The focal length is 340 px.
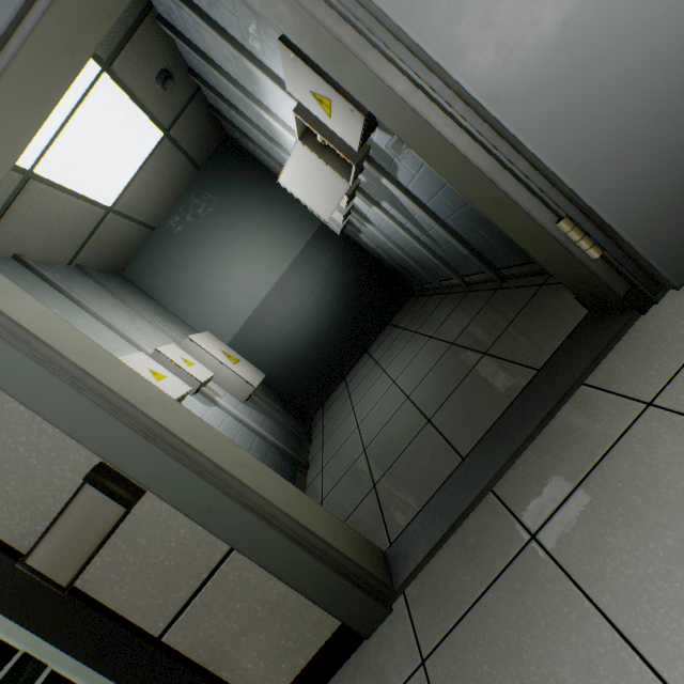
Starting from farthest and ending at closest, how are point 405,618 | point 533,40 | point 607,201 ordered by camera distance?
point 405,618
point 607,201
point 533,40

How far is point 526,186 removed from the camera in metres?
1.12

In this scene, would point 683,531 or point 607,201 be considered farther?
point 607,201

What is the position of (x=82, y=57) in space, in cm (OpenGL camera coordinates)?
(-89, 98, -118)

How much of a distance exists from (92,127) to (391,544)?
12.3 ft

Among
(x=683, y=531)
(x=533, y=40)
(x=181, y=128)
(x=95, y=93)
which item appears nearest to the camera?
(x=683, y=531)

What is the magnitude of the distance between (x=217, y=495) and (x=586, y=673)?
105cm

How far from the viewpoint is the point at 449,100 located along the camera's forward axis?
1.06 metres

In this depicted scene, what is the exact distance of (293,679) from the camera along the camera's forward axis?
1300 millimetres

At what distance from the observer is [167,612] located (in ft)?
4.08

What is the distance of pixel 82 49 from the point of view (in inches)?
45.8

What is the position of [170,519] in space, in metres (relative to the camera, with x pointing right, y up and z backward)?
(-0.60, -0.63, -1.21)

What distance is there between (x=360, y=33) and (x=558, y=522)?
1556 millimetres

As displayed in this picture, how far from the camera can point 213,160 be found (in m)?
4.58

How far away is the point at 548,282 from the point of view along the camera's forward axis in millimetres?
1888

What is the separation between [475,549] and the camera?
1.13 meters

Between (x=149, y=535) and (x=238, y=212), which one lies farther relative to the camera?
(x=238, y=212)

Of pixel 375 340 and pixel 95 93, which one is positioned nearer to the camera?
pixel 95 93

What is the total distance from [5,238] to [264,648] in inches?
141

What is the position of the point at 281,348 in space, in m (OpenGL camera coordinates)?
(-0.86, -0.10, -4.90)

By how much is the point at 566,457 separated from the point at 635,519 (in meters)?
0.27

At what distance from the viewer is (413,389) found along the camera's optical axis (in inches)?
98.4

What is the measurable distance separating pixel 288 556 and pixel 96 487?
0.68m
